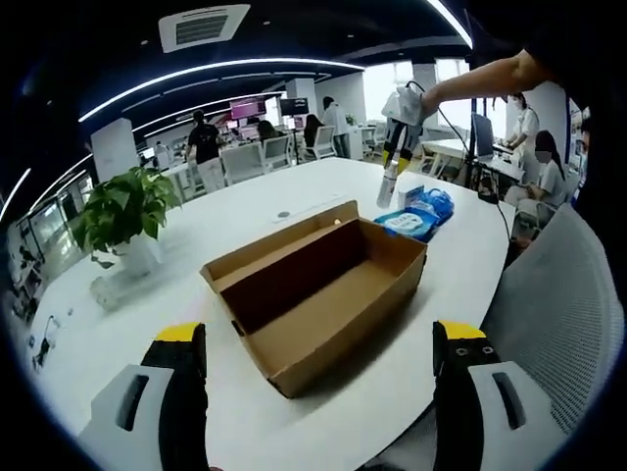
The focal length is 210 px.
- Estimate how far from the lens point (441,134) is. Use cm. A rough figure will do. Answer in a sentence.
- Along the camera's viewing axis, point (441,134) is 374 centimeters out.
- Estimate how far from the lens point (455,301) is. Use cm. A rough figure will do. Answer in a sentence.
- Along the camera's viewing axis, point (455,301) is 30 centimeters out.
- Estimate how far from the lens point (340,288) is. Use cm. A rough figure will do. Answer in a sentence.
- Along the camera's viewing axis, point (340,288) is 36 centimeters out.
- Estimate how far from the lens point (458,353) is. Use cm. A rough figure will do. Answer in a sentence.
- Along the camera's viewing axis, point (458,353) is 6 centimeters out.
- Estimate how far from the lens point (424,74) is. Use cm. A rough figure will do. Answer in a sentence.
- Along the camera's viewing axis, point (424,74) is 340 centimeters out.
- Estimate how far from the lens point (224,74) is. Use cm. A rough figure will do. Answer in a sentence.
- Along the camera's viewing axis, point (224,74) is 366 centimeters out.
